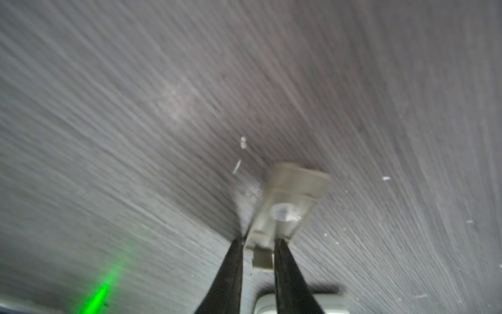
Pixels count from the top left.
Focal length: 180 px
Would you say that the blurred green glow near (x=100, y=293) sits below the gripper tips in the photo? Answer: yes
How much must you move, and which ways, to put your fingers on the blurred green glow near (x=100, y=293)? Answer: left by 10.1 cm, then down by 4.2 cm, then forward by 0.3 cm
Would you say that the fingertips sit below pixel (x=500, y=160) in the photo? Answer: yes
